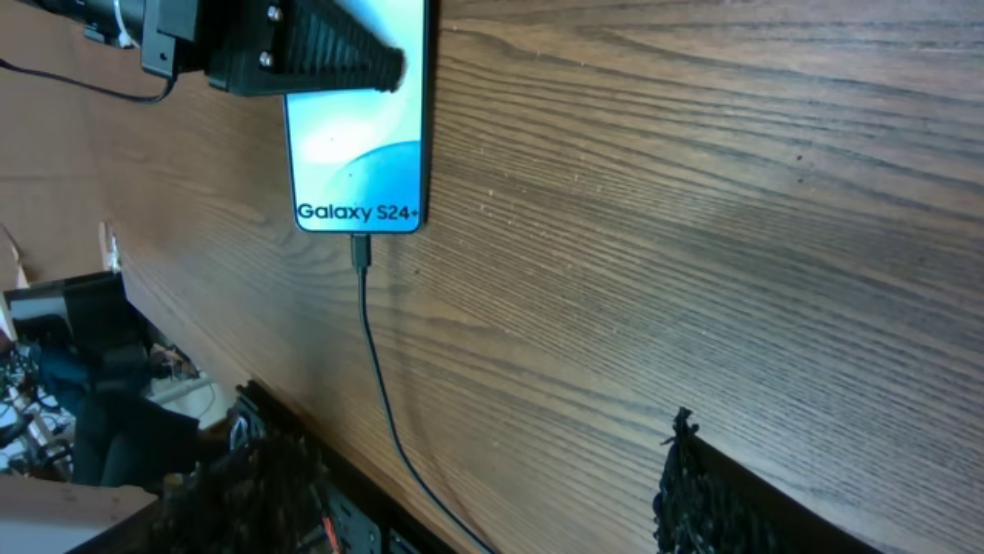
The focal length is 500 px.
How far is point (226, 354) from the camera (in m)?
0.58
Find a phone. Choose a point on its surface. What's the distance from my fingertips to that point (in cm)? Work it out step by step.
Where the fingertips would meet: pixel (486, 458), depth ≈ 9.5 cm
Phone: pixel (357, 130), depth ≈ 27.2 cm
Ahead = object depth - fingertip depth = 27.2 - 9.5 = 17.7 cm
Right of the fingertips ≈ -7.1 cm
Down from the fingertips ≈ -11.4 cm
Distance = √(ahead² + right² + down²) = √(17.7² + (-7.1)² + (-11.4)²) = 22.2 cm
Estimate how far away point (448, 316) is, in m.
0.32
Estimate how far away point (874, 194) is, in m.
0.17
